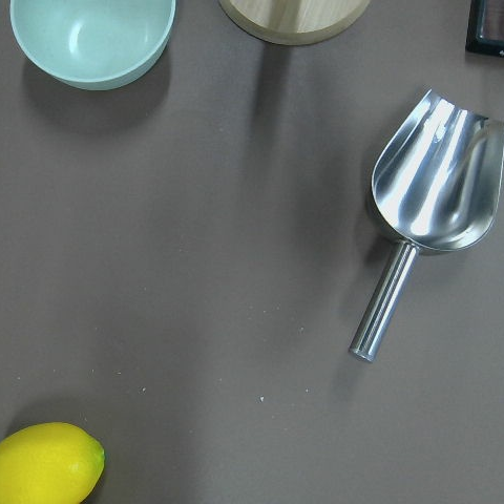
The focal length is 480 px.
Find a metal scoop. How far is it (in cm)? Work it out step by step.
Position in the image: (438, 172)
Edge pixels: (381, 223), (482, 236)
Size in pixels = √((482 − 381)² + (236 − 223)²) = 102 px
True size ≈ 7.6 cm
Depth = focal length × true size / size in pixels = 480 × 7.6 / 102 = 35.8 cm
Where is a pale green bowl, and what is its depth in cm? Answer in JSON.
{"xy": [97, 44], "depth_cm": 43.8}
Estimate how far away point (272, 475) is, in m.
0.39
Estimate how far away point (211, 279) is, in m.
0.41
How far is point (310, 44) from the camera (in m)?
0.44
